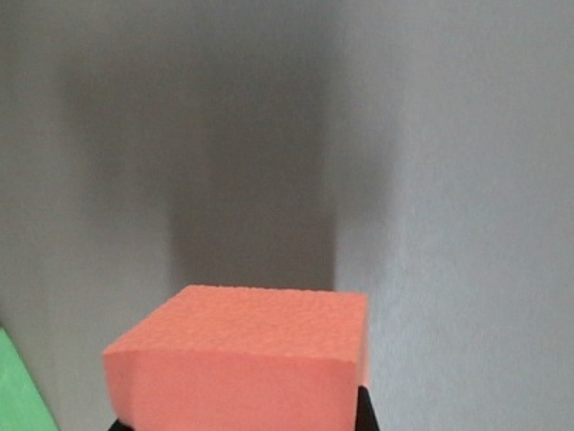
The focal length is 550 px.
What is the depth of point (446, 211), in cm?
23.8
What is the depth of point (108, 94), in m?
0.24
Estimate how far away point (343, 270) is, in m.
0.24
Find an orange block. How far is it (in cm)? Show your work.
Pixel: (235, 381)
Opposite edges: (118, 417), (354, 417)
Size in pixels = 354 − 118 = 236 px
True size ≈ 5.3 cm
Distance = focal length × true size / size in pixels = 550 × 5.3 / 236 = 12.4 cm
